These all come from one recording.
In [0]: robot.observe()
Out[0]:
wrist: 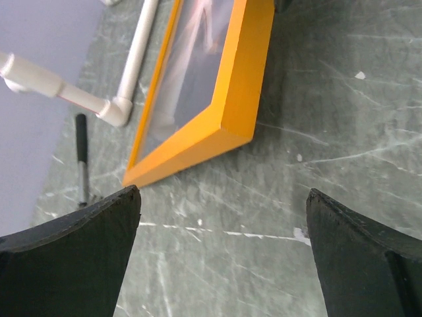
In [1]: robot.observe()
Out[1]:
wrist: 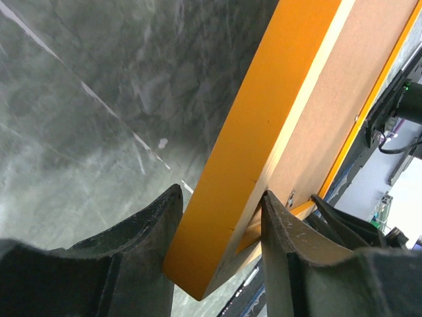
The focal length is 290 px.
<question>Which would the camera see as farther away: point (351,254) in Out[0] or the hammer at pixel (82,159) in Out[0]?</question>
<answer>The hammer at pixel (82,159) in Out[0].</answer>
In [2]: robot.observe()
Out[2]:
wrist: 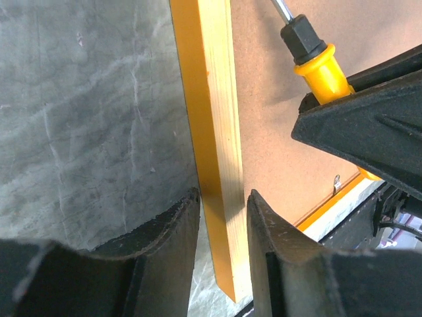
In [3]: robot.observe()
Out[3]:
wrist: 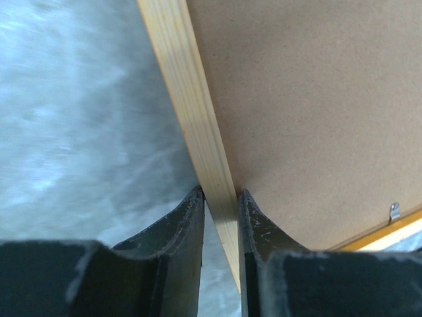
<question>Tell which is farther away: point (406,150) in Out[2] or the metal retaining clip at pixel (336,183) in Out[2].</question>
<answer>The metal retaining clip at pixel (336,183) in Out[2].</answer>
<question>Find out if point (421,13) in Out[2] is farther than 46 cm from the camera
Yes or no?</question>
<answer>No.</answer>
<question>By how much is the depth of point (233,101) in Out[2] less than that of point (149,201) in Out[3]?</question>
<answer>2.6 cm.</answer>
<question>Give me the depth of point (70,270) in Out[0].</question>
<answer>9.0 cm.</answer>
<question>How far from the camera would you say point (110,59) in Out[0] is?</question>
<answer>64.6 cm.</answer>
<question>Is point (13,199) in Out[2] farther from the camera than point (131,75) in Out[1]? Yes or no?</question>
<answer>No.</answer>
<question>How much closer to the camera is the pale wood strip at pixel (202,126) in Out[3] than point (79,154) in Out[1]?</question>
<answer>2.1 cm.</answer>
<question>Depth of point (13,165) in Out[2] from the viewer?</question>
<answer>9.9 cm.</answer>
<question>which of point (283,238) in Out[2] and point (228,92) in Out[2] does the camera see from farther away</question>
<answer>Point (228,92) in Out[2].</answer>
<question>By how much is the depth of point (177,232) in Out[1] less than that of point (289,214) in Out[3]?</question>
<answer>8.3 cm.</answer>
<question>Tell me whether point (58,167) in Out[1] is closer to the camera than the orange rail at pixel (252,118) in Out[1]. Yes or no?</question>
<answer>No.</answer>
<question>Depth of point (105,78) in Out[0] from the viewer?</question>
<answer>62.9 cm.</answer>
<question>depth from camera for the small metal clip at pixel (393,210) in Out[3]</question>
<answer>21.8 cm.</answer>
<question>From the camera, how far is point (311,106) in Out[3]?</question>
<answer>15.0 cm.</answer>
